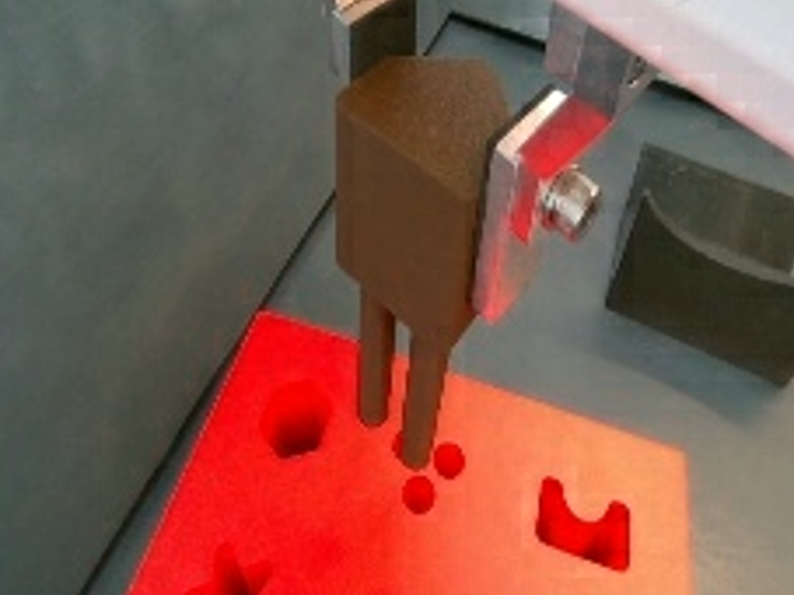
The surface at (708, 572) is 0.0 cm above the work surface.
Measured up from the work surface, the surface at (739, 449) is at 0.0 cm.
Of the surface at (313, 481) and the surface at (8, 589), the surface at (313, 481) is higher.
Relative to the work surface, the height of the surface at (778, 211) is 2.9 cm.
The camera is 28.3 cm above the work surface.
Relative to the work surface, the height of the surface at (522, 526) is 5.0 cm.
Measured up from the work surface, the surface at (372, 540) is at 4.9 cm.
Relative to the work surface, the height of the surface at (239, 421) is 4.9 cm.
